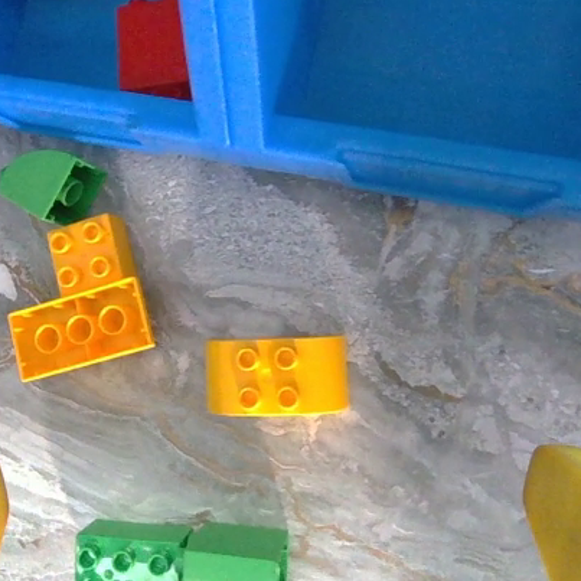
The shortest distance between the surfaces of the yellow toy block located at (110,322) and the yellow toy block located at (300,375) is 23 millimetres.
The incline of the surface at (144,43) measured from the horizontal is 1 degree.
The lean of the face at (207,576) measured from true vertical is 89 degrees.
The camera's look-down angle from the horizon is 82 degrees.
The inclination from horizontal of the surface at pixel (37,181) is 0 degrees.
